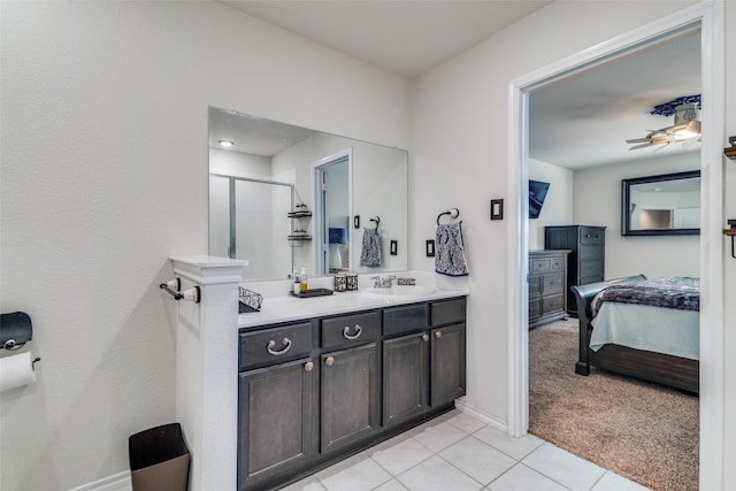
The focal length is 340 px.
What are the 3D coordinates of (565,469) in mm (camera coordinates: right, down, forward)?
(1039, 1181, 1777)

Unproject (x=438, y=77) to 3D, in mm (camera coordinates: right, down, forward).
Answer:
(544, -1292, 2598)

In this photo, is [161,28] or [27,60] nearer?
[27,60]

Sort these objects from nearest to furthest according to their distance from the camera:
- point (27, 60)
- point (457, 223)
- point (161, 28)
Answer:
1. point (27, 60)
2. point (161, 28)
3. point (457, 223)

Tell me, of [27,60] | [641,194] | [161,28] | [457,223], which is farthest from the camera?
[641,194]

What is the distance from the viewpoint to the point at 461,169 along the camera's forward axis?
2.41 metres

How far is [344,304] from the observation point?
6.25 ft

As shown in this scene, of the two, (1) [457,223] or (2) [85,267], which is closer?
(2) [85,267]

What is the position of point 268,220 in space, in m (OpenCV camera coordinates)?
(-0.64, -0.16, 2.16)

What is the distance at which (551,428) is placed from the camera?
2.16 m

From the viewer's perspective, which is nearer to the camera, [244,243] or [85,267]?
[85,267]

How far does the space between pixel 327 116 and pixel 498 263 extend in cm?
154

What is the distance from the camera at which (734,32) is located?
134cm

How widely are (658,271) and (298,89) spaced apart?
5892mm

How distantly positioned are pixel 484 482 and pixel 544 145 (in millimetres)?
4322

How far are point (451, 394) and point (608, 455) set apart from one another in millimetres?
893

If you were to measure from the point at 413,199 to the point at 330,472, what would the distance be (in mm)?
1968

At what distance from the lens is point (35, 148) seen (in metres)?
1.47

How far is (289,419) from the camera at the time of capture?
159 cm

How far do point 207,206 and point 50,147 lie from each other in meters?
0.68

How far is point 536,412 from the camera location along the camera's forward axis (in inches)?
93.2

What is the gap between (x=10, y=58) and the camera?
1429 mm

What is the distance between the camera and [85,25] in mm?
1569
